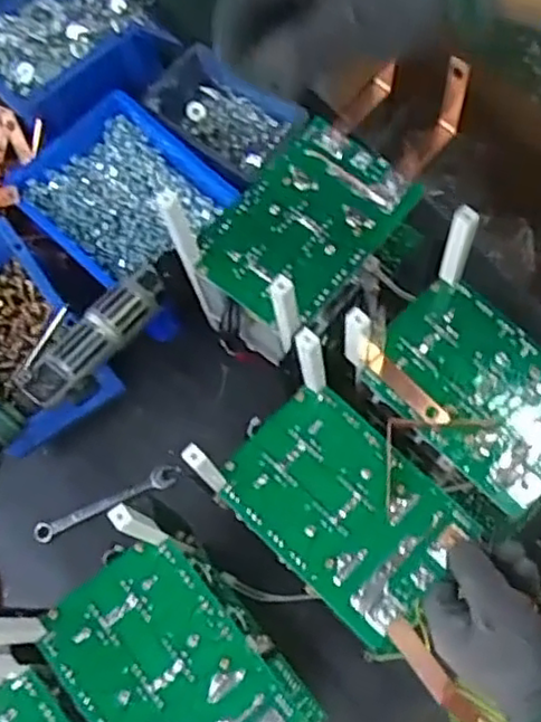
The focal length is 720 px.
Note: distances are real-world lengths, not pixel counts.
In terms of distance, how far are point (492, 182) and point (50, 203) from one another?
879 millimetres

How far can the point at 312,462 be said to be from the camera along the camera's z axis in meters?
0.51

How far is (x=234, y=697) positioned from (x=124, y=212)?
45.9cm

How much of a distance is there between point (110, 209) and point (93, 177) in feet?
0.12

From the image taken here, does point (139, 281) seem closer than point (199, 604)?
No

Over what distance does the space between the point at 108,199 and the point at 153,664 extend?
440mm

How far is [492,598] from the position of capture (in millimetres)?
434

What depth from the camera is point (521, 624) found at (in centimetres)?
41.8

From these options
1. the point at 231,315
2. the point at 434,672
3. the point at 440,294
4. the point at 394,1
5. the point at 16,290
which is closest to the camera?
the point at 394,1

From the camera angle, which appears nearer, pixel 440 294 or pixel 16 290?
pixel 440 294

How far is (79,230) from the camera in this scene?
2.312ft

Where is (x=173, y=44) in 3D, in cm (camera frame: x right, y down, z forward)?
(-9.2, -30.8, 75.4)

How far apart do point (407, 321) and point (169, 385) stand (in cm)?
24.4

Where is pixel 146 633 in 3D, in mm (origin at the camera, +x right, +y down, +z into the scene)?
(-83, 184, 482)

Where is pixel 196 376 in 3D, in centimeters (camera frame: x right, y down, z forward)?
(-6.7, 1.5, 67.5)

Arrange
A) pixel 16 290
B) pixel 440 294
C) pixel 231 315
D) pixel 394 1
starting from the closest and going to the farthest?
pixel 394 1
pixel 440 294
pixel 231 315
pixel 16 290

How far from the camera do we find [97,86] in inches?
28.30

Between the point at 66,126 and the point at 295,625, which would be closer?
the point at 295,625

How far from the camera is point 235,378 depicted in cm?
67.0

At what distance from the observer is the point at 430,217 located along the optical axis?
674 mm

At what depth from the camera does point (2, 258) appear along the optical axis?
0.69m

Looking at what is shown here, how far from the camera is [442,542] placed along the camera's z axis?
48.0cm

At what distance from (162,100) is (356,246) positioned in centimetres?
30.0
